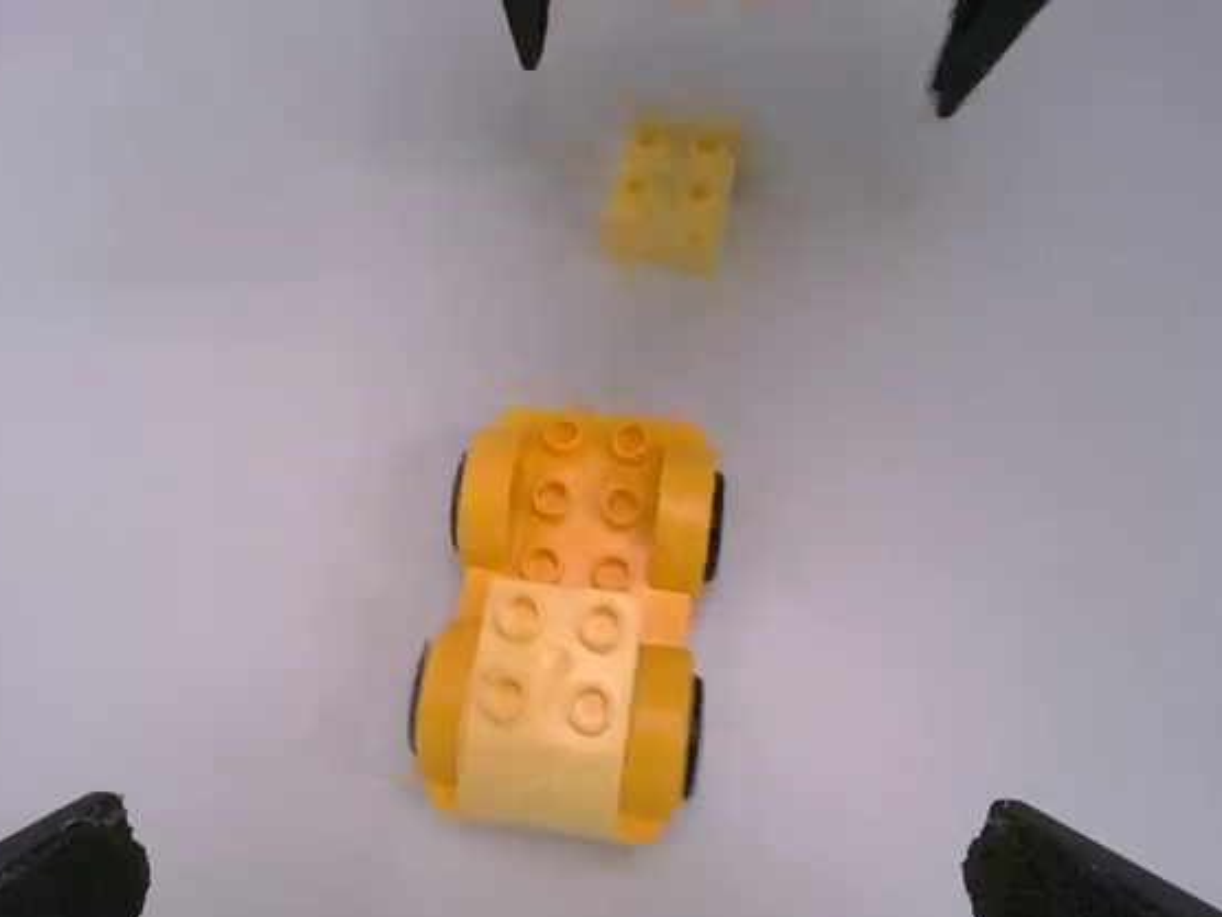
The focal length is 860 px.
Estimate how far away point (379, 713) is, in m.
0.205
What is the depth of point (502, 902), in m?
0.190
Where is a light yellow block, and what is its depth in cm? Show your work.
Location: (546, 720)
Endpoints: (534, 825), (562, 587)
Apparent size = sqrt((562 - 534)^2 + (825 - 587)^2) = 240 px
Real size: about 4.8 cm
Distance = focal length * real size / apparent size = 860 * 4.8 / 240 = 17.2 cm
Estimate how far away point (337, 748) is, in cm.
20.3
